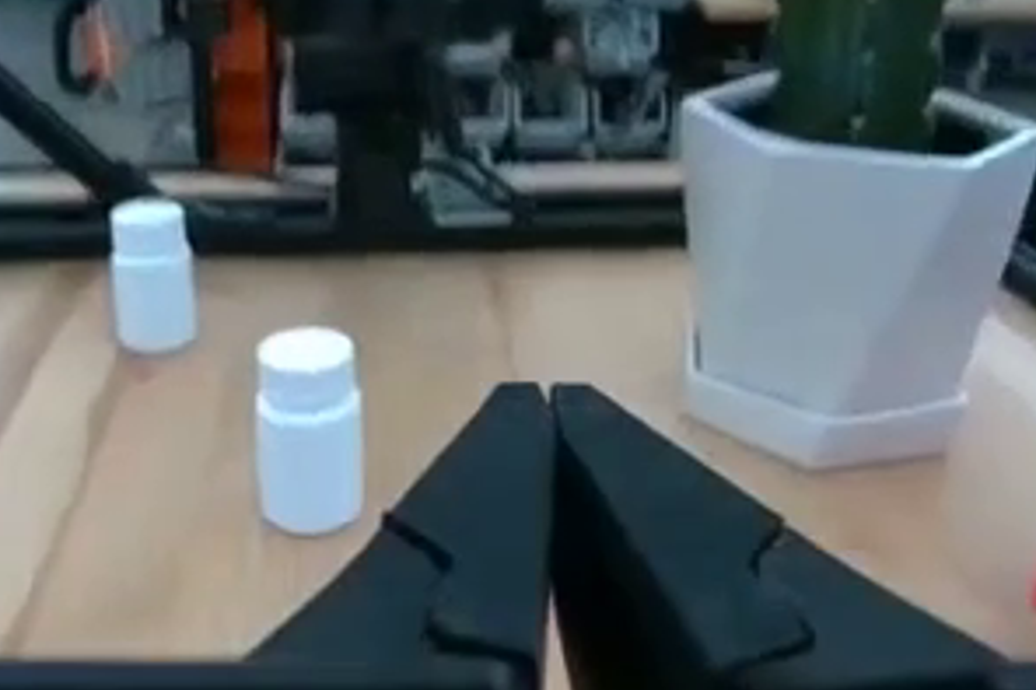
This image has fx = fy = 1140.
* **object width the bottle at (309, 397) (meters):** 0.04
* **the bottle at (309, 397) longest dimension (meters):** 0.08
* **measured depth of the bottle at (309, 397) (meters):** 0.41
